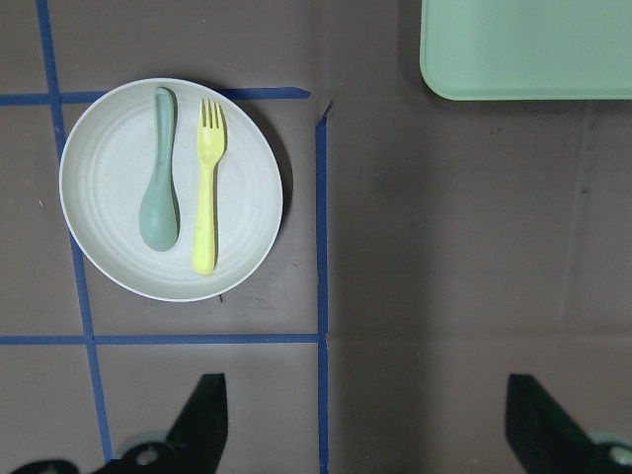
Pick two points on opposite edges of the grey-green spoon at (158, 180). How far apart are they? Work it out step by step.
Physical span ≈ 15.2 cm
Edge pixels: (158, 88), (158, 251)
Apparent span = 251 - 88 = 163 px
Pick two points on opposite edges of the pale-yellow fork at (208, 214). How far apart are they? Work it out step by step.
Physical span ≈ 16.3 cm
Edge pixels: (206, 275), (213, 101)
Apparent span = √((213 - 206)² + (275 - 101)²) = 174 px
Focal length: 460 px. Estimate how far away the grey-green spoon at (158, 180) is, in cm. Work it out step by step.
Depth = focal length · physical span / apparent span = 460 · 15.2 / 163 = 42.9 cm
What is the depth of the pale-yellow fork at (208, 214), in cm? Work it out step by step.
Depth = focal length · physical span / apparent span = 460 · 16.3 / 174 = 43.1 cm
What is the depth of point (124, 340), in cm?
48.0
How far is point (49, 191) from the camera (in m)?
0.444
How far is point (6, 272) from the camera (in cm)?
46.3
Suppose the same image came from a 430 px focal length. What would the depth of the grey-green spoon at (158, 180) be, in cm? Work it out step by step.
Depth = focal length · physical span / apparent span = 430 · 15.2 / 163 = 40.1 cm
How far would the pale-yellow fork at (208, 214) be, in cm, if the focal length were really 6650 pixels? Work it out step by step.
Depth = focal length · physical span / apparent span = 6650 · 16.3 / 174 = 623.0 cm
